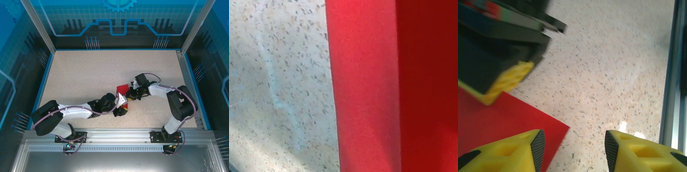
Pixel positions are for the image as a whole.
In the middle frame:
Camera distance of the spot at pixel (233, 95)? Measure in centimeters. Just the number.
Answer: 34.2
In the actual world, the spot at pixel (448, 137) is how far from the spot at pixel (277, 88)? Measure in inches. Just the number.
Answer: 7.0
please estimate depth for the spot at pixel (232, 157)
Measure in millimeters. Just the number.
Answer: 479
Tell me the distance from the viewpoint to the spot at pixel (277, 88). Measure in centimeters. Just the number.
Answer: 23.8
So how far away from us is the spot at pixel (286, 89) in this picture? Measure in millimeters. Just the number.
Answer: 224
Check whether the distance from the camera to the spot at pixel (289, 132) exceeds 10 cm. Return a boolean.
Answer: true
